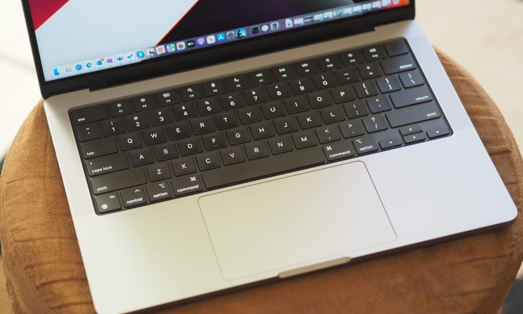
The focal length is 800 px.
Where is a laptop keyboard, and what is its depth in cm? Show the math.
Position in the image: (255, 125)
Edges: (82, 159), (430, 91)
Size in the image = sqrt((430 - 82)^2 + (159 - 91)^2) = 355 px
Actual size ≈ 27.5 cm
Distance = focal length * actual size / size in the image = 800 * 27.5 / 355 = 62.0 cm
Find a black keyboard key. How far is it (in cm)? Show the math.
Position in the image: (262, 167)
Edges: (204, 180), (322, 154)
Size in the image = sqrt((322 - 204)^2 + (180 - 154)^2) = 121 px
Actual size ≈ 9.1 cm
Distance = focal length * actual size / size in the image = 800 * 9.1 / 121 = 60.2 cm
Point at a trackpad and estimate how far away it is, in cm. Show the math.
Position in the image: (294, 220)
Edges: (209, 235), (381, 204)
Size in the image = sqrt((381 - 209)^2 + (235 - 204)^2) = 175 px
Actual size ≈ 12.5 cm
Distance = focal length * actual size / size in the image = 800 * 12.5 / 175 = 57.1 cm
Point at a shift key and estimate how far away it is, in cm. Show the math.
Position in the image: (117, 180)
Edges: (91, 186), (145, 175)
Size in the image = sqrt((145 - 91)^2 + (186 - 175)^2) = 55 px
Actual size ≈ 4.1 cm
Distance = focal length * actual size / size in the image = 800 * 4.1 / 55 = 59.6 cm
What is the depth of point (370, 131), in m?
0.616
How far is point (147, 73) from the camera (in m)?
0.642
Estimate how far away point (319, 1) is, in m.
0.646
